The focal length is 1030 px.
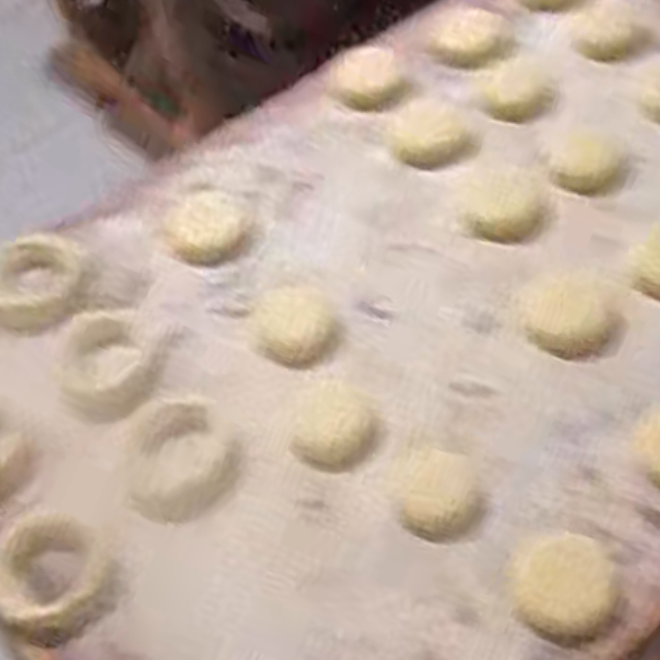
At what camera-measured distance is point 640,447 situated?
52.0 cm

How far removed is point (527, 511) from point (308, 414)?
0.439 ft

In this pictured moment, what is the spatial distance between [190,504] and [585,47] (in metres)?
0.403

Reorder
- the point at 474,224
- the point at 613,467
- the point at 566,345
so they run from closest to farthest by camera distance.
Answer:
the point at 613,467 < the point at 566,345 < the point at 474,224

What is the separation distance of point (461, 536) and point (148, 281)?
254mm

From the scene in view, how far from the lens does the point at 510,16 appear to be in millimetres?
741

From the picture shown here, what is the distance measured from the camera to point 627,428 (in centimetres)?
52.8

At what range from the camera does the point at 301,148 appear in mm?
699

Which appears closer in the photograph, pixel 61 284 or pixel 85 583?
pixel 85 583

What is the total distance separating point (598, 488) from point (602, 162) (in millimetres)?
232

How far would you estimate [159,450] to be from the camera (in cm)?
56.5

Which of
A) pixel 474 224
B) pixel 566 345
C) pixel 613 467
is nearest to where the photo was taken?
pixel 613 467

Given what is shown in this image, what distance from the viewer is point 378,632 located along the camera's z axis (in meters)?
0.480

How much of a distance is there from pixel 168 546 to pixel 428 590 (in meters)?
0.137

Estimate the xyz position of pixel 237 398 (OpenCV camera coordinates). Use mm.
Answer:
(-50, 39, 583)

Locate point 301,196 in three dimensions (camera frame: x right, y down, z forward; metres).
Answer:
(-0.015, -0.080, 0.676)

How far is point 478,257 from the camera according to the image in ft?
2.032

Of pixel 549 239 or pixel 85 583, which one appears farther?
pixel 549 239

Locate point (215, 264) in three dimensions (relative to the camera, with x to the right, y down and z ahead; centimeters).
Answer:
(-6.6, -3.6, 64.6)

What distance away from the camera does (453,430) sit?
540 mm

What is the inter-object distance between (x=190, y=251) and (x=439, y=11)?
10.36 inches

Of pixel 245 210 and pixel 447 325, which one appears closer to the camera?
pixel 447 325

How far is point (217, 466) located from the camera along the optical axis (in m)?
0.558
